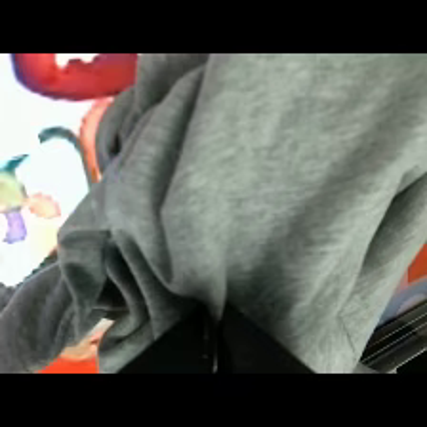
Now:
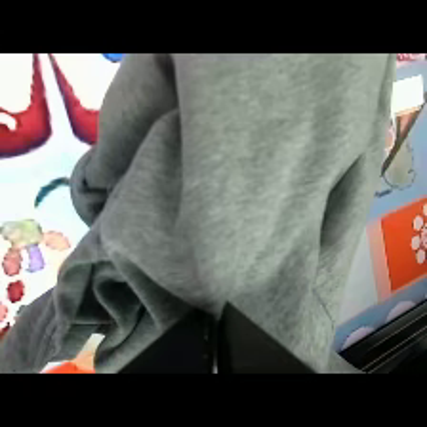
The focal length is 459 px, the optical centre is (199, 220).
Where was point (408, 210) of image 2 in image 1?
out of view
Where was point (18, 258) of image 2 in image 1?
out of view
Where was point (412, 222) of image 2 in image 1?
out of view
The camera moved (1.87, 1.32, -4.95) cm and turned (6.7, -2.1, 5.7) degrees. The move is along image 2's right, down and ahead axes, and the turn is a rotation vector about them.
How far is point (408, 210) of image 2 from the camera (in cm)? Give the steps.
In image 1: out of view, so can't triangulate
Depth by eye ≈ 41.2 cm
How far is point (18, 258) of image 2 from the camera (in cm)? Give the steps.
In image 1: out of view, so can't triangulate
Depth by eye ≈ 24.8 cm
